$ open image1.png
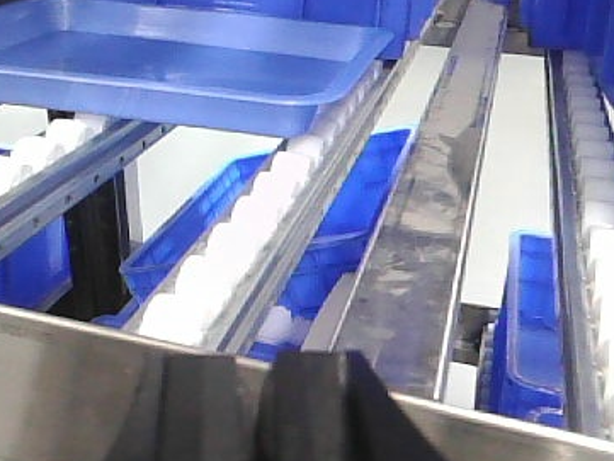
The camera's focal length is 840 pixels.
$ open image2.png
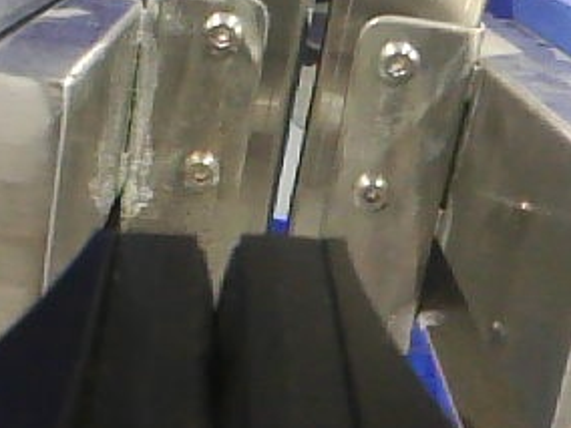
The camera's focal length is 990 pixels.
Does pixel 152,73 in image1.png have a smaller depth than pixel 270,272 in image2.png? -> no
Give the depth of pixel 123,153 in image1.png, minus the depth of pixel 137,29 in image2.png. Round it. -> 0.26 metres
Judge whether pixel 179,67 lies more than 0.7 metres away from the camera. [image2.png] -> no
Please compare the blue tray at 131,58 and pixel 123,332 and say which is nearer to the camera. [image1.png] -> pixel 123,332
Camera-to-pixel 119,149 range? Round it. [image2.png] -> 0.31 metres
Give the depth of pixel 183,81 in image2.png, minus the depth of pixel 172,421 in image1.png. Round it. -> 0.23 metres
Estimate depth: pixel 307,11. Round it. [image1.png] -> 0.75 metres
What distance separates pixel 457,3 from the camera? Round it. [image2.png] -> 0.32 metres
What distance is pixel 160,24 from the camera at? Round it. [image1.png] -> 0.73 metres
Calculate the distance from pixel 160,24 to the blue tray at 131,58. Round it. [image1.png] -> 0.08 metres
